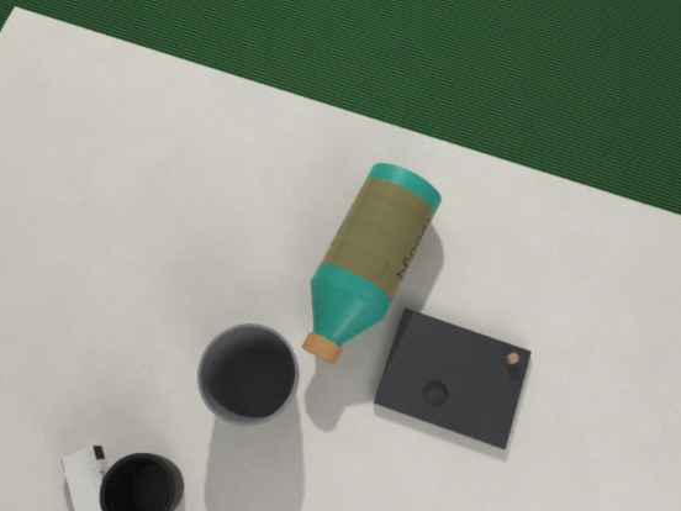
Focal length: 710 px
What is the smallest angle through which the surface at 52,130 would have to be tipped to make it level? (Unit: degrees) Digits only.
0

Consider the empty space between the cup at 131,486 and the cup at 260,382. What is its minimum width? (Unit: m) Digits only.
0.047

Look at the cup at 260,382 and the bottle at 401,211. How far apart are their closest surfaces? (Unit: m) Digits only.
0.009

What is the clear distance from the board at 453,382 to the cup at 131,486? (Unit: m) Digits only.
0.157

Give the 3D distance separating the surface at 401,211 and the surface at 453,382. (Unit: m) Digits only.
0.147

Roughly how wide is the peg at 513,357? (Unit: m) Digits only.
0.008

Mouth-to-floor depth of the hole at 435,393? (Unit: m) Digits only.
0.005

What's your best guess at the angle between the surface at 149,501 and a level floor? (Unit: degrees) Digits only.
0

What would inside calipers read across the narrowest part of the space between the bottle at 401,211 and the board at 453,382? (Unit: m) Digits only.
0.018

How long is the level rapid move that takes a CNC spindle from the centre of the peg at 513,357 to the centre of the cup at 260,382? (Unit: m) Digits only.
0.208

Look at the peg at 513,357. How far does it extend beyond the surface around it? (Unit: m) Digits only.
0.012

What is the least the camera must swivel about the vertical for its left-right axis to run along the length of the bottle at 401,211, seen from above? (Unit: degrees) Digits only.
63

